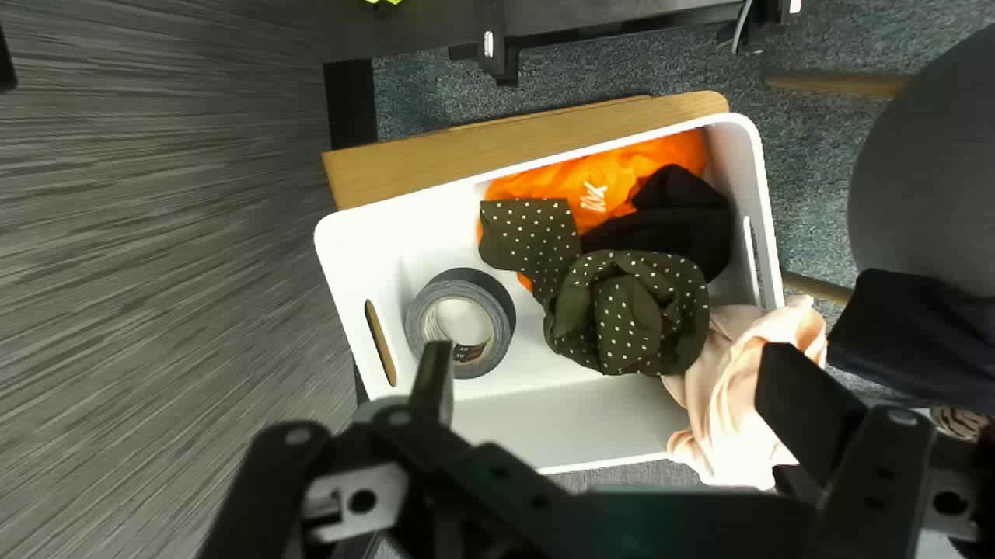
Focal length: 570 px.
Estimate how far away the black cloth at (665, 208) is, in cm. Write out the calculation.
Physical size: about 8.3 cm
Endpoints: (655, 251), (676, 164)
Size in pixels = sqrt((676 - 655)^2 + (251 - 164)^2) = 89 px
Distance = focal length * physical size / size in pixels = 570 * 8.3 / 89 = 53.2 cm
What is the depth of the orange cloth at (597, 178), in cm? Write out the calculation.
Physical size: about 6.7 cm
Endpoints: (591, 154), (607, 218)
Size in pixels = sqrt((607 - 591)^2 + (218 - 154)^2) = 66 px
Distance = focal length * physical size / size in pixels = 570 * 6.7 / 66 = 57.9 cm
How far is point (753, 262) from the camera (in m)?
0.52
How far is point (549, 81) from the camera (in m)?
1.23
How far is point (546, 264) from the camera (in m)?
0.62
